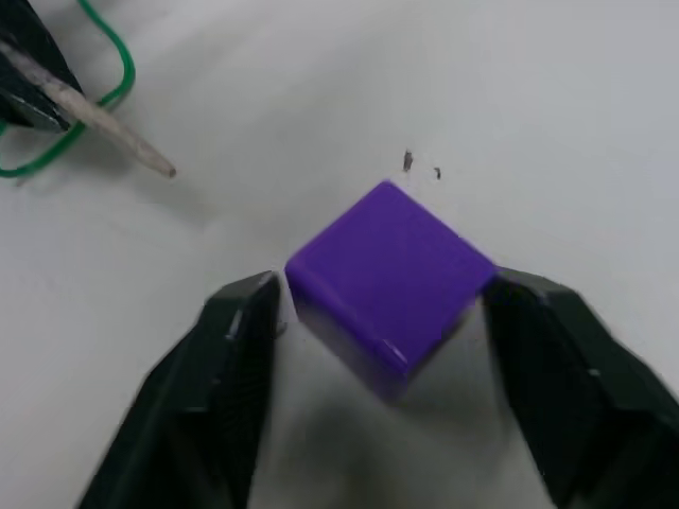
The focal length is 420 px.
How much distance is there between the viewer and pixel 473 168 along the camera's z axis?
0.408ft

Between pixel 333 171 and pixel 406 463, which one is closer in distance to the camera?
pixel 406 463

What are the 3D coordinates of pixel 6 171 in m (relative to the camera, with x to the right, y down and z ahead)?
(-0.100, -0.024, 0.123)

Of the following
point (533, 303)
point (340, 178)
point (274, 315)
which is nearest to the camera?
point (533, 303)

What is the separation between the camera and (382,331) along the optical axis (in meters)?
0.078

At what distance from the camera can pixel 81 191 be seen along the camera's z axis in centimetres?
12.1

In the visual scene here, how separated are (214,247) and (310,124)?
51 millimetres

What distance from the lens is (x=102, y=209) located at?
117 millimetres

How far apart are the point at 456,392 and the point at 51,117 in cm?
11.4

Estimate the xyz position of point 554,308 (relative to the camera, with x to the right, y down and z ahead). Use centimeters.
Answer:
(3.8, 1.0, 7.4)

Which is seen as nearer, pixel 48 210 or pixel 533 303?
pixel 533 303

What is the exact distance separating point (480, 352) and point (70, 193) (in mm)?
121

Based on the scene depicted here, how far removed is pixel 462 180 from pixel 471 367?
5.5cm

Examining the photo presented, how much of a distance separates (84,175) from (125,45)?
5.9 centimetres

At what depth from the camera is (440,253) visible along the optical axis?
0.086 m

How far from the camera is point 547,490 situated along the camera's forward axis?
0.076m

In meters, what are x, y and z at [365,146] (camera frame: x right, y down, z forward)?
(0.008, -0.032, 0.129)

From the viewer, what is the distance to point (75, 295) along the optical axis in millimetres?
105

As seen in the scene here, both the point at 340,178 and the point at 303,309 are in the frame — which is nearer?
the point at 303,309

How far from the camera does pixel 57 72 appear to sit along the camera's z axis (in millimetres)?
101

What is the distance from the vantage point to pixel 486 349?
0.097 m

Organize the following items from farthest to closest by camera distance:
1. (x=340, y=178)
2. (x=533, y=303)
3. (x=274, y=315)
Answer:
(x=340, y=178), (x=274, y=315), (x=533, y=303)
